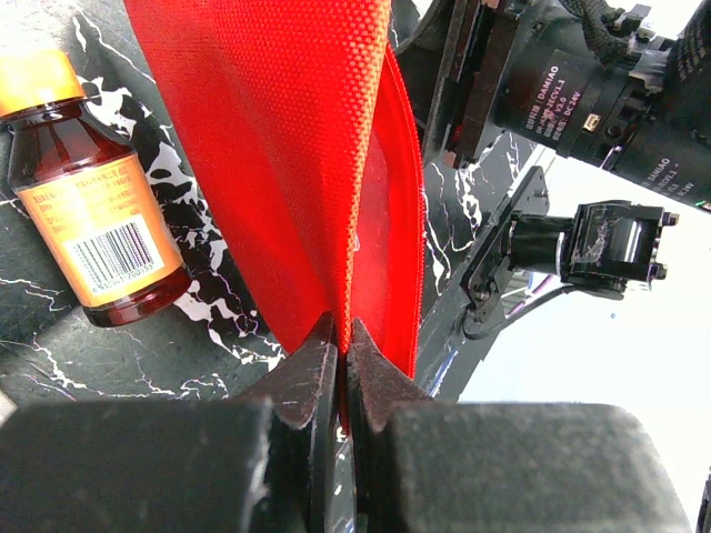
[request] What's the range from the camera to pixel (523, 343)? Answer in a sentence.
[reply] The depth is 22.7 in.
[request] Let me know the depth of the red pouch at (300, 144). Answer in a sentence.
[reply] It's 4.0 in away.
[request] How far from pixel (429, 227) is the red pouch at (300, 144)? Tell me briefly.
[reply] Around 11.3 in.
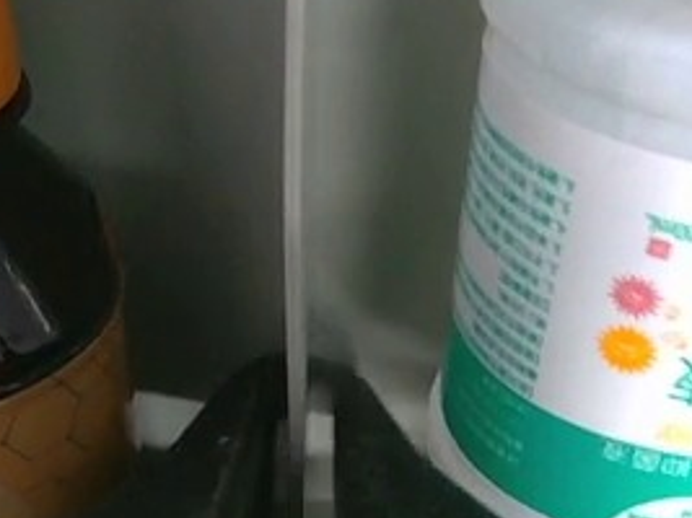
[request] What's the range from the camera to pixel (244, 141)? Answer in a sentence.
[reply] The depth is 6.7 in.
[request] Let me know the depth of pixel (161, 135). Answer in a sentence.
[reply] It's 6.7 in away.
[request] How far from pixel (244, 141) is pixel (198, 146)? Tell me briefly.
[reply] Around 0.3 in.
